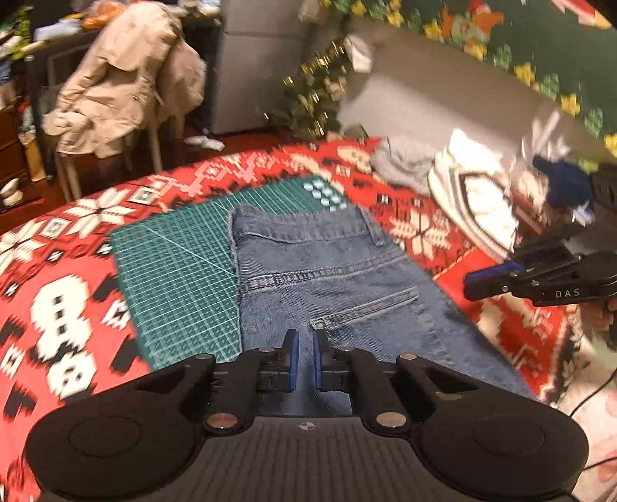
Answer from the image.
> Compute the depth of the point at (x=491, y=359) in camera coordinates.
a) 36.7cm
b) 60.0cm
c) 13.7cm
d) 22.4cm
d
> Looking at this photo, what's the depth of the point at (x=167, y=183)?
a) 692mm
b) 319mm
b
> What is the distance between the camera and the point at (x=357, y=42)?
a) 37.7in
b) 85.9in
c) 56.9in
a
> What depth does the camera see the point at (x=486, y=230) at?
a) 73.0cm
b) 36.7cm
b
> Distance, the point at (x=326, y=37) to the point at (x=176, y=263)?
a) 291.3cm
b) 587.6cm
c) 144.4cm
c
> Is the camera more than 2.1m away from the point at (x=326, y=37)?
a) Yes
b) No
b
